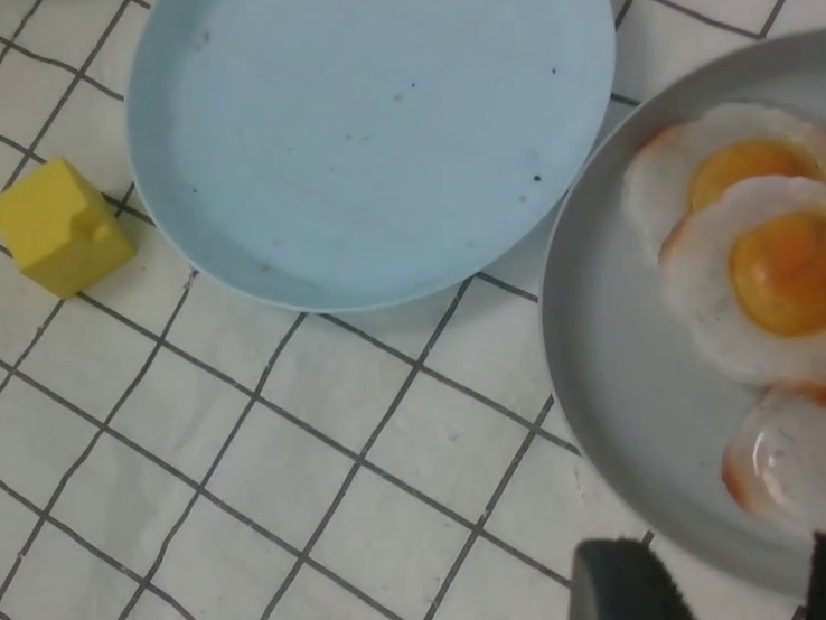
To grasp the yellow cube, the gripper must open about 4 centimeters.
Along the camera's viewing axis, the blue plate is 40 centimeters out.
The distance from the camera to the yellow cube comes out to 38 centimeters.
